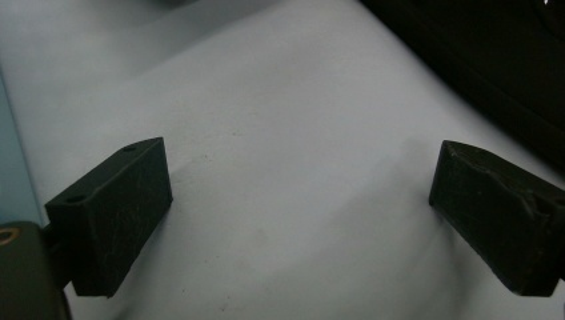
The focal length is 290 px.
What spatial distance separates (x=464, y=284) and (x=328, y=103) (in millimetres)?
78

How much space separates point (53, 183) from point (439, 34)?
162 mm

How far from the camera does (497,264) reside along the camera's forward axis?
0.067 meters

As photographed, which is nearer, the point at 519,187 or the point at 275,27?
the point at 519,187

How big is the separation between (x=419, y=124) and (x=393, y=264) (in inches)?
2.20

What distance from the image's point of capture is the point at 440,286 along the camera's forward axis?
0.291 feet

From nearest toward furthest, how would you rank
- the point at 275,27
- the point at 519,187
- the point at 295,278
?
1. the point at 519,187
2. the point at 295,278
3. the point at 275,27

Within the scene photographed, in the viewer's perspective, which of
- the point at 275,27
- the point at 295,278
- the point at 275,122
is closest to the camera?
the point at 295,278

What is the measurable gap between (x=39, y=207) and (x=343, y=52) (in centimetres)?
12.9

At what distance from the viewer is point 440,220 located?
98 mm

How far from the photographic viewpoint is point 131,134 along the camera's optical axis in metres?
0.109

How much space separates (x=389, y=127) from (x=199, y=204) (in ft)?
0.253

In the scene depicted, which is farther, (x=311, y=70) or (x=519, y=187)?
(x=311, y=70)

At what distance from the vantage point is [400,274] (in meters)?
0.090

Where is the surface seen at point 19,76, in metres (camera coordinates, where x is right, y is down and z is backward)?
(-0.109, -0.034, -0.118)

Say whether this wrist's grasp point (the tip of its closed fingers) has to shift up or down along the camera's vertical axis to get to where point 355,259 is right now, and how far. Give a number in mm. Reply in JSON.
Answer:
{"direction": "down", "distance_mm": 29}

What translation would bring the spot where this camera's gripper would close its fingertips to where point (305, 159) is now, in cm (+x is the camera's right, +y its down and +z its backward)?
(-0.1, -0.2, 0.6)

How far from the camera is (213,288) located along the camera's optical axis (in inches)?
3.41

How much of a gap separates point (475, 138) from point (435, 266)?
5.5 centimetres

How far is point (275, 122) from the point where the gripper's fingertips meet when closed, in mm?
21

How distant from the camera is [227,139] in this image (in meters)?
0.109

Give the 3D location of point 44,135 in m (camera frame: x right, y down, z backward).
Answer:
(-0.089, -0.009, -0.107)

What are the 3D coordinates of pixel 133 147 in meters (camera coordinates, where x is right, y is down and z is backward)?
(-0.042, -0.004, -0.081)

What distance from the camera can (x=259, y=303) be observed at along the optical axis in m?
0.085

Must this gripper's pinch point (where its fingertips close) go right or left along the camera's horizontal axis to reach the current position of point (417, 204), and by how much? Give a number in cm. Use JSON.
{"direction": "right", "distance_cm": 3.7}

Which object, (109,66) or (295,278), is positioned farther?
(109,66)

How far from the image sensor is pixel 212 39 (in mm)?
130
